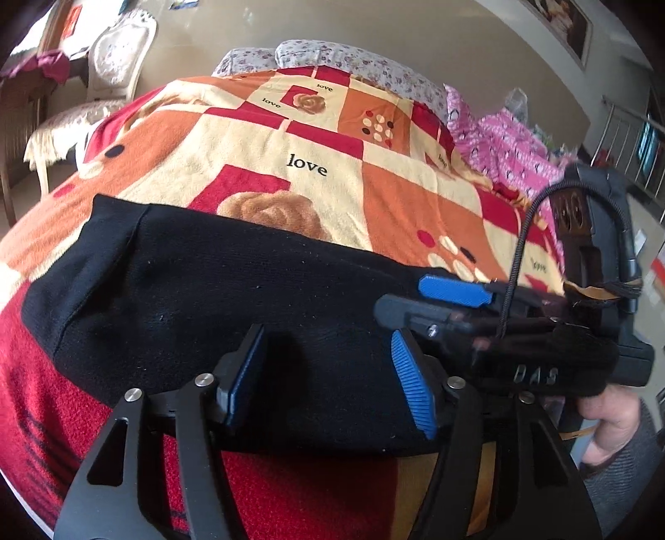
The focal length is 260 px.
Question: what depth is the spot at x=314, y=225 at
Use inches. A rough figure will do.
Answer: The estimated depth of the spot at x=314, y=225 from the camera is 9 in.

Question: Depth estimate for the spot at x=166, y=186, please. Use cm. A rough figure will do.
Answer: The spot at x=166, y=186 sits 21 cm from the camera.

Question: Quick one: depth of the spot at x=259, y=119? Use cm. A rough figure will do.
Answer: The distance between the lens and the spot at x=259, y=119 is 33 cm.

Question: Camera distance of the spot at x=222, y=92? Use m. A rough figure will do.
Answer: The range from the camera to the spot at x=222, y=92 is 0.49 m.

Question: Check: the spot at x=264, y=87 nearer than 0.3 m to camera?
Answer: No

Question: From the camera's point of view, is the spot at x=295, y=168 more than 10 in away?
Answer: Yes

